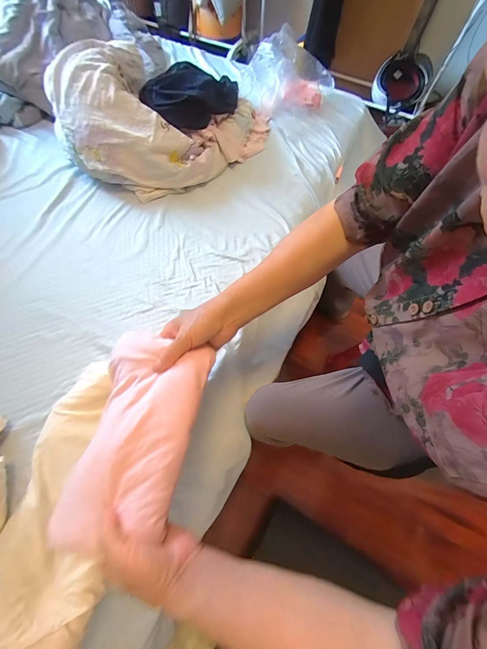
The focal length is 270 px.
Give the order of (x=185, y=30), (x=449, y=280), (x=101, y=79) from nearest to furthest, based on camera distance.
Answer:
(x=449, y=280) → (x=101, y=79) → (x=185, y=30)

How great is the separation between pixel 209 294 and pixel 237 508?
0.69 meters

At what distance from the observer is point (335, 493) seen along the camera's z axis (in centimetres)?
91.6

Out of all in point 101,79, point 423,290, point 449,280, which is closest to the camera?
point 449,280

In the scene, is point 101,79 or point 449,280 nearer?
point 449,280

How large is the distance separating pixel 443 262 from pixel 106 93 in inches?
29.68

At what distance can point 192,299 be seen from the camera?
587 mm

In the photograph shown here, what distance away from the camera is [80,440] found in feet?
1.40

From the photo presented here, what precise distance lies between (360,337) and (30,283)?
1.01m

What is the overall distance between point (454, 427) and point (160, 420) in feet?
0.93

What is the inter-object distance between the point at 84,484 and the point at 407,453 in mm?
433

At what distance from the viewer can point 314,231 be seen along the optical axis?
0.36 m

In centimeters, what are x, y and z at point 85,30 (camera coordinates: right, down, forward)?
(-53.6, -100.0, 92.6)

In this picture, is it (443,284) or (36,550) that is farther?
(36,550)

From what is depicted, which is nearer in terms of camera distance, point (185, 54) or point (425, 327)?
point (425, 327)

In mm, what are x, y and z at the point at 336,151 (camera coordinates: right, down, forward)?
(284, -532, 836)

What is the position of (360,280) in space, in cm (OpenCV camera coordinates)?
(29.7, -11.2, 69.5)

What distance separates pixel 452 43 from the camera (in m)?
1.29

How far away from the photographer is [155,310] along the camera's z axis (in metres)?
0.57

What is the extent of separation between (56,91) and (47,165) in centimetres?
17.2

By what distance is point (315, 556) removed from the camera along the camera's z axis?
0.78 m

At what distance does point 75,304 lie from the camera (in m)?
0.56

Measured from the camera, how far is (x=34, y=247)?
63.2cm
